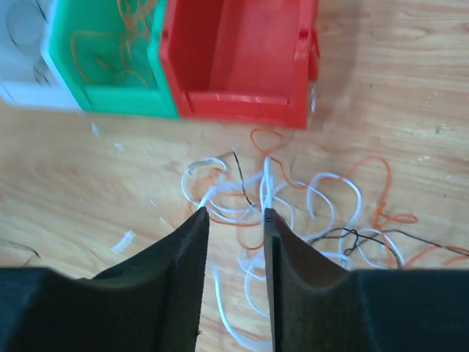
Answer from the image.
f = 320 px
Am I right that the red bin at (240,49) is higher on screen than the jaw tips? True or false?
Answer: True.
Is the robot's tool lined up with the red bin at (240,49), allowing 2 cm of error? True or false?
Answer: False.
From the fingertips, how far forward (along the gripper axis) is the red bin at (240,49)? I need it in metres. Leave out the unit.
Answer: 0.220
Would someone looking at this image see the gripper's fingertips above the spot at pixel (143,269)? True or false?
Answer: True.
